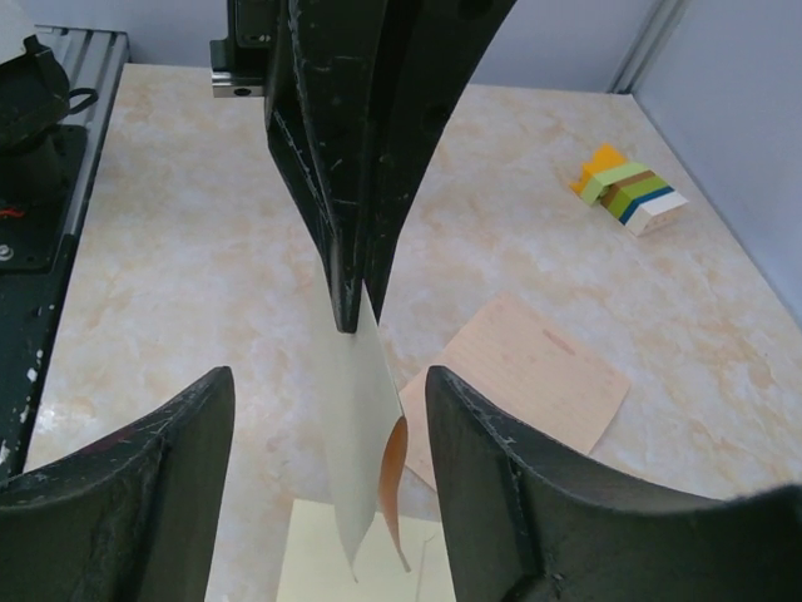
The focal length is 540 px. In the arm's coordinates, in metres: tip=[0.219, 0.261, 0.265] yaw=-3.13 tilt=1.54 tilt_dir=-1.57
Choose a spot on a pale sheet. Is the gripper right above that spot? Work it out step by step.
Pale sheet: at (364, 415)
Where the gripper would land: (273, 581)
Error right in the image ≈ 0.014 m
Error up in the image ≈ 0.004 m
Image right, in the arm's axes = (cos(yaw), sin(yaw)) = (cos(-3.13), sin(-3.13)) = (-1.000, -0.012)
Image up, in the arm's axes = (-sin(yaw), cos(yaw)) = (0.012, -1.000)
Move = error right · image right + error up · image up = 0.014 · (-1.000, -0.012) + 0.004 · (0.012, -1.000) = (-0.014, -0.004) m
Goal = tip + move = (0.219, 0.261) + (-0.014, -0.004) = (0.205, 0.257) m
Length of the move = √((-0.014)² + (-0.004)²) = 0.015 m
Lined up (within 0.02 m)? 0.015 < 0.02, so yes
